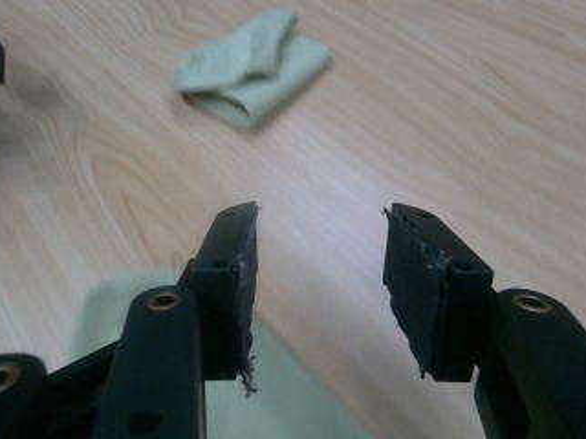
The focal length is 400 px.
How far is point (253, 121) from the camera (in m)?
0.230
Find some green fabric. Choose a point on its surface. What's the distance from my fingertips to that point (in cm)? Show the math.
Where the fingertips would meet: at (314, 249), depth ≈ 11.2 cm
Green fabric: at (242, 75), depth ≈ 22.9 cm
Ahead = object depth - fingertip depth = 22.9 - 11.2 = 11.7 cm
Right of the fingertips ≈ -3.2 cm
Down from the fingertips ≈ -9.2 cm
Straight-line distance = √(ahead² + right² + down²) = √(11.7² + (-3.2)² + (-9.2)²) = 15.2 cm
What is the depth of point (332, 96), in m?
0.248
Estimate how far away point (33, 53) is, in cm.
29.4
